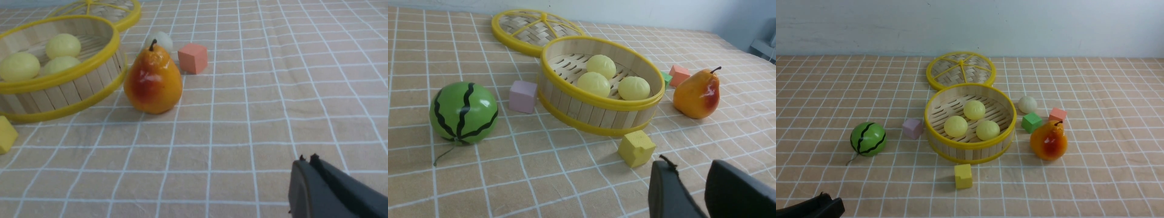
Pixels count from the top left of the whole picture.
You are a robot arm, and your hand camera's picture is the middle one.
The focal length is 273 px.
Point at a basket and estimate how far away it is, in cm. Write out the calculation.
Location: (600, 111)
Edges: (540, 71), (659, 102)
Apparent size = sqrt((659 - 540)^2 + (102 - 71)^2) = 123 px
Real size: about 19.7 cm
Distance = focal length * real size / apparent size = 273 * 19.7 / 123 = 43.7 cm
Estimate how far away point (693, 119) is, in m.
0.53
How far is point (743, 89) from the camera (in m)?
0.71
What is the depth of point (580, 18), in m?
0.81
